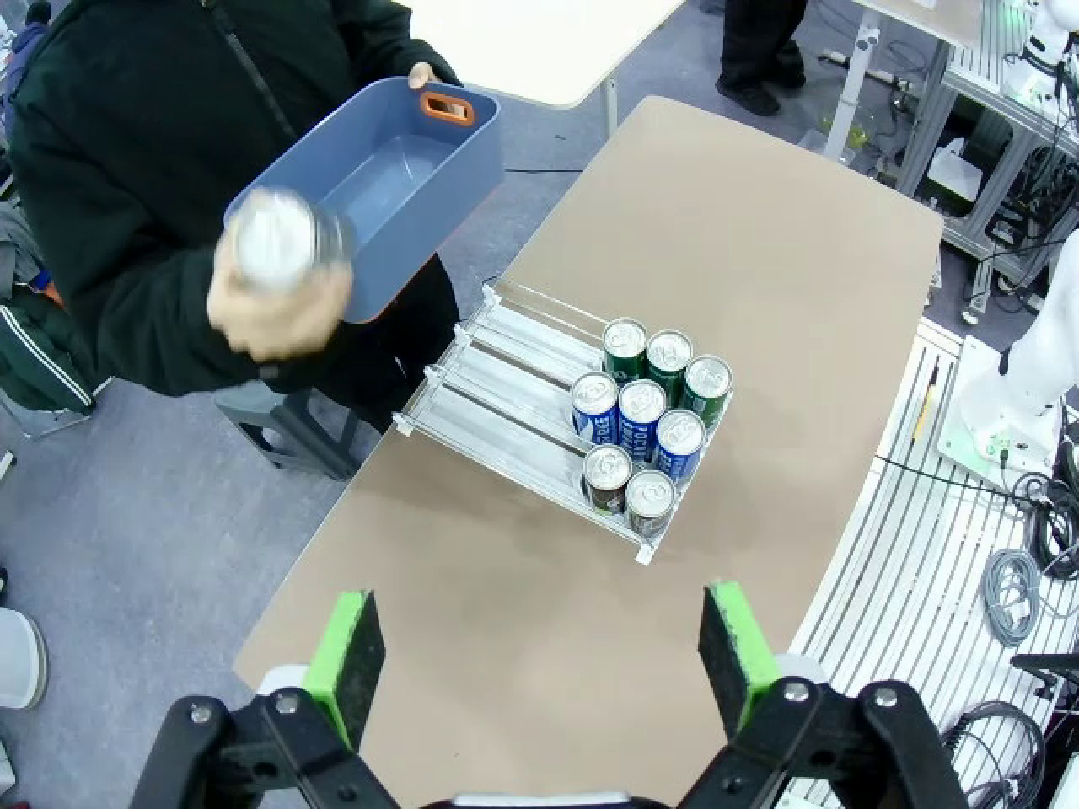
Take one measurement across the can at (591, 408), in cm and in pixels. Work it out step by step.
True span ≈ 4.5 cm
Endpoints: (574, 408), (616, 408)
Span in pixels = 616 - 574 = 42 px
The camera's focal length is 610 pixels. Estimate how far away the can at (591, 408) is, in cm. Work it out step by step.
Distance from the camera = focal length * true span / span in pixels = 610 * 4.5 / 42 = 65.4 cm
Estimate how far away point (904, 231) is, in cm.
85.2
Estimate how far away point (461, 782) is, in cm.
62.8
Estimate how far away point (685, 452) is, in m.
0.611
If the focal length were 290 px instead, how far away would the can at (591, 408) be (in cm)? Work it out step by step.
Distance from the camera = focal length * true span / span in pixels = 290 * 4.5 / 42 = 31.1 cm
